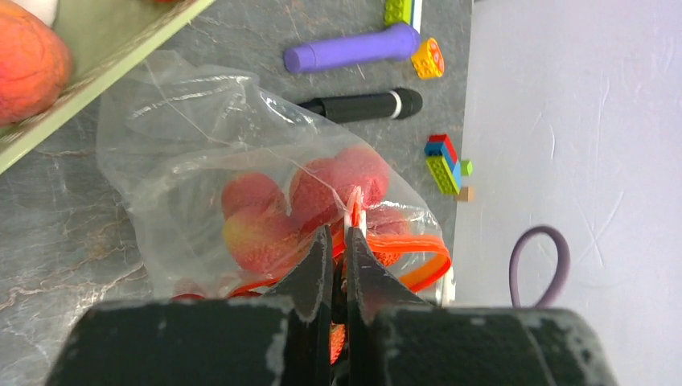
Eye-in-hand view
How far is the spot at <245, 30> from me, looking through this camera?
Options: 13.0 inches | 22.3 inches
13.0 inches
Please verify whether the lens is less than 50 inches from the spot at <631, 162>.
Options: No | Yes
Yes
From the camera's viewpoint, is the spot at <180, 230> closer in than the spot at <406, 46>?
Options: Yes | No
Yes
